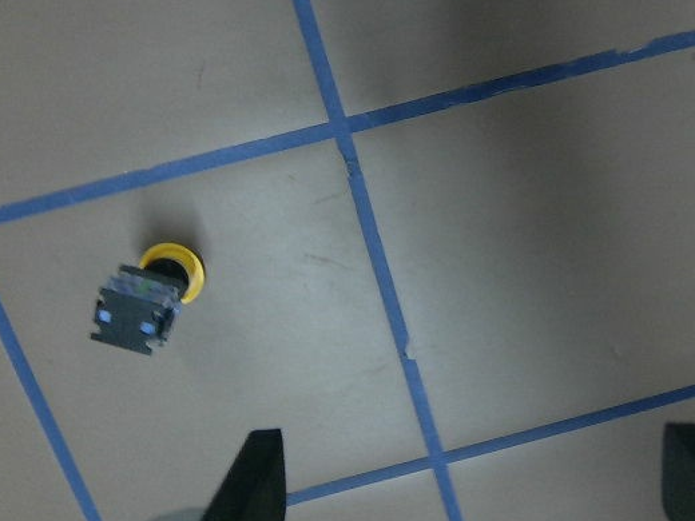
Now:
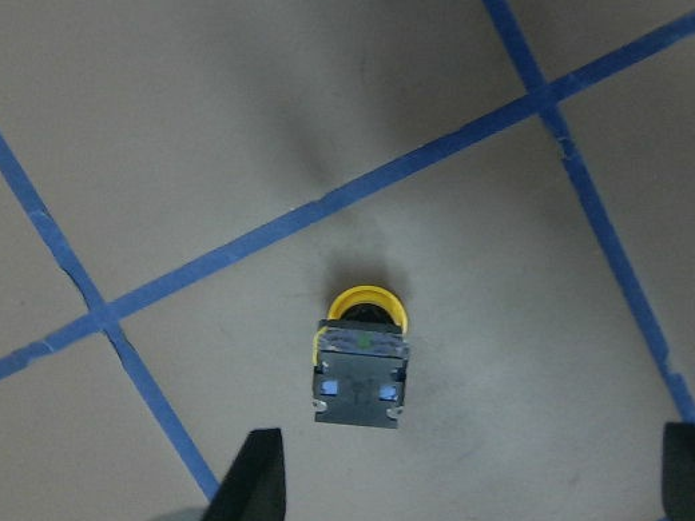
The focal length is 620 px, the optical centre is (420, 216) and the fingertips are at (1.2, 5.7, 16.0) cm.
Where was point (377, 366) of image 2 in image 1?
[143, 308]
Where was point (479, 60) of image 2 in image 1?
[294, 88]
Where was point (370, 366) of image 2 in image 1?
[137, 307]
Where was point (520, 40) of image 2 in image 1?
[330, 79]
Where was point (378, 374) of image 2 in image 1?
[143, 314]
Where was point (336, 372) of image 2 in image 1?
[110, 306]
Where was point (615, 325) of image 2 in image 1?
[371, 314]
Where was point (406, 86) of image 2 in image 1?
[233, 95]
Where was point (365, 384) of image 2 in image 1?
[131, 319]
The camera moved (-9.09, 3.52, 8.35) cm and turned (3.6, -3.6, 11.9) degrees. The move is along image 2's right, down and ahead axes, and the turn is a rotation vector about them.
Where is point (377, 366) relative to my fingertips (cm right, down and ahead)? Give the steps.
In image 1: (143, 308)
Lens distortion: small
Corrected for the turn = (143, 308) rotated by (-3.6, 3.6, -11.9) degrees = (213, 396)
Disparity in x = 213 - 377 = -164 px
Pixels from centre = 213 - 420 = -207 px
Depth = (focal length * move right - pixels from centre * move ahead) / disparity = (620 * (-9.09) - (-207) * 8.35) / (-164) = (-5635.8 - (-1728.45)) / (-164) = -3907.35 / (-164) = 23.8 cm
Right of the camera = (x - centre x) * depth / focal length = (377 - 420) * 23.8 / 620 = -1.7 cm
Down from the camera = (y - centre y) * depth / focal length = (366 - 216) * 23.8 / 620 = 5.8 cm
Offset = (right, down, depth) - fingertips = (-1.7, 5.8, 23.8) - (1.2, 5.7, 16.0) = (-2.9, 0.1, 7.8) cm
Would the fingertips close on that exact spot? no
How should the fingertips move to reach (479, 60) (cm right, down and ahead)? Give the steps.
In image 1: (294, 88)
Lens distortion: small
Corrected for the turn = (294, 88) rotated by (-3.6, 3.6, -11.9) degrees = (316, 153)
Disparity in x = 316 - 479 = -163 px
Pixels from centre = 316 - 420 = -104 px
Depth = (focal length * move right - pixels from centre * move ahead) / disparity = (620 * (-9.09) - (-104) * 8.35) / (-163) = (-5635.8 - (-868.4)) / (-163) = -4767.4 / (-163) = 29.2 cm
Right of the camera = (x - centre x) * depth / focal length = (479 - 420) * 29.2 / 620 = 2.8 cm
Down from the camera = (y - centre y) * depth / focal length = (60 - 216) * 29.2 / 620 = -7.3 cm
Offset = (right, down, depth) - fingertips = (2.8, -7.3, 29.2) - (1.2, 5.7, 16.0) = (1.6, -13.0, 13.2) cm
Would the fingertips close on that exact spot? no
